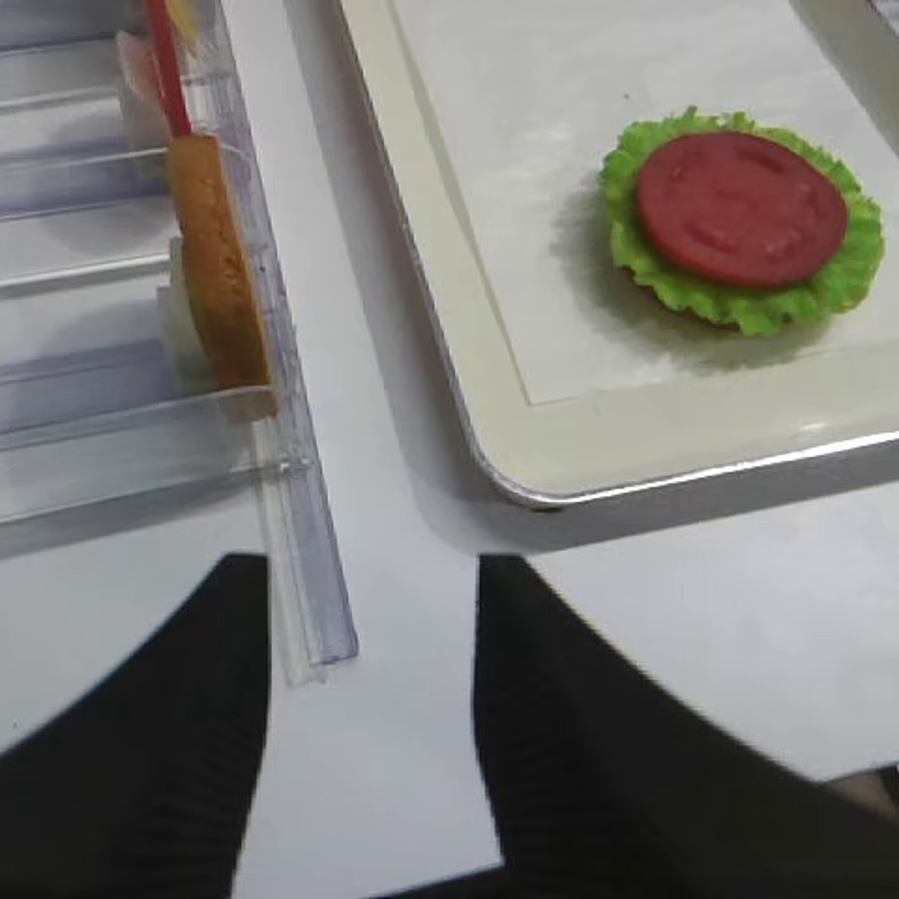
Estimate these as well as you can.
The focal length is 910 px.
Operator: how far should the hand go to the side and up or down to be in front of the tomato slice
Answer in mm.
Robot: right 148 mm, up 8 mm
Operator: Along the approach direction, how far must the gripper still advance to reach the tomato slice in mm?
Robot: 269 mm
